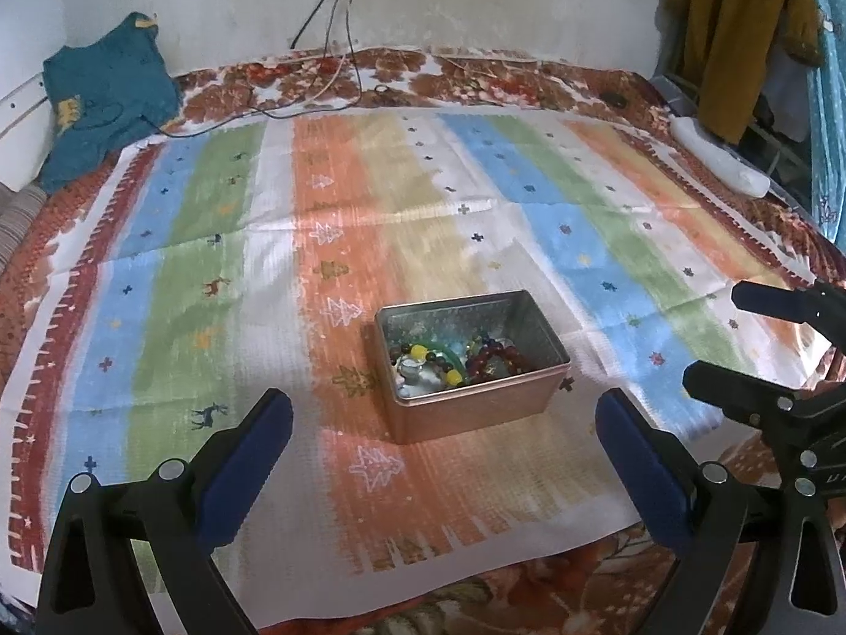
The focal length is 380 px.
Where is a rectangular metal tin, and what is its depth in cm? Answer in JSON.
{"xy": [480, 412], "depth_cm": 28.0}
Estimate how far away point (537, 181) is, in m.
0.620
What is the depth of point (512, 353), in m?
0.354
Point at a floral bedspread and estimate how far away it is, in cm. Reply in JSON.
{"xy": [449, 75], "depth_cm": 93.1}
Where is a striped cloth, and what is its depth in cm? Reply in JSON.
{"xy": [339, 228], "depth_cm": 46.3}
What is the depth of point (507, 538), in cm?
20.5
